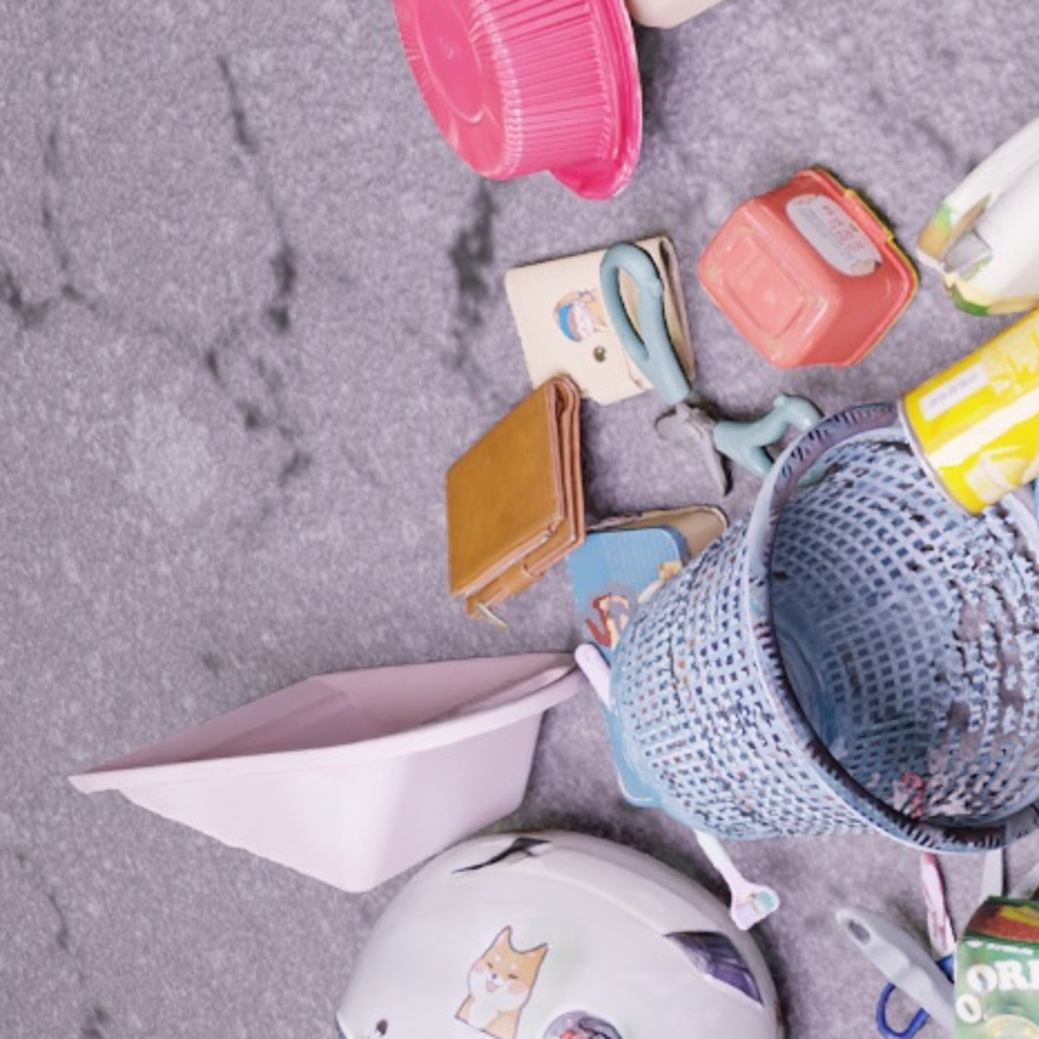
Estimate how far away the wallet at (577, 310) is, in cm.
117.5
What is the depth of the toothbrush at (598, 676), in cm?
117.7
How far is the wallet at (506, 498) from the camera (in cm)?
120.5
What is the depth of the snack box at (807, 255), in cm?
105.8
